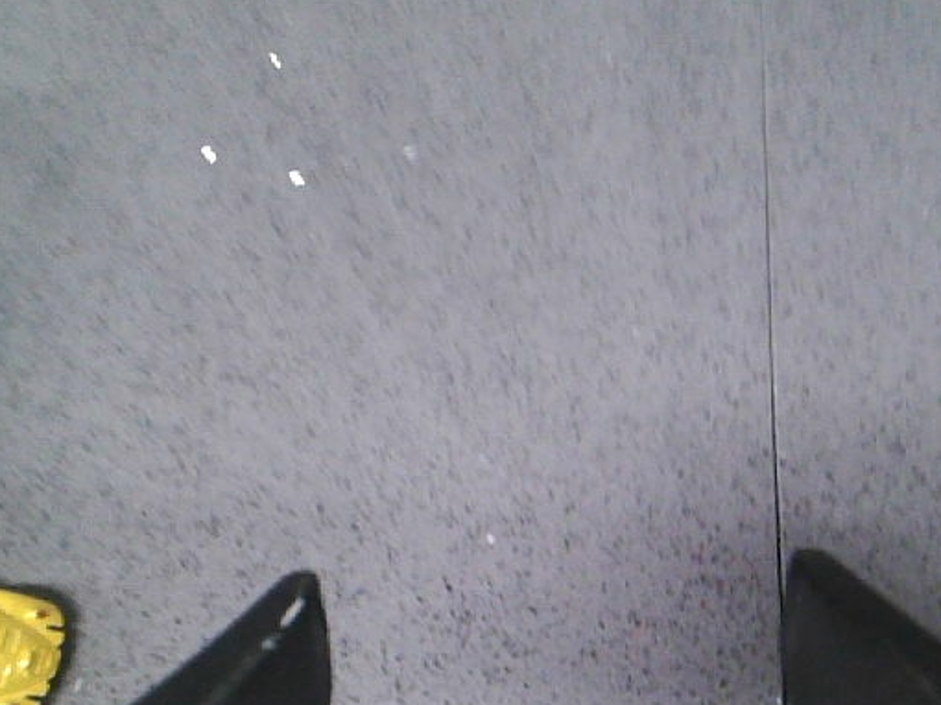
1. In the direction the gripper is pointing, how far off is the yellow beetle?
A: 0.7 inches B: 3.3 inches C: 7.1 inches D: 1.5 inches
C
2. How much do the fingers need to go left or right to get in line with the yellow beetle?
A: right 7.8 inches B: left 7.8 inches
B
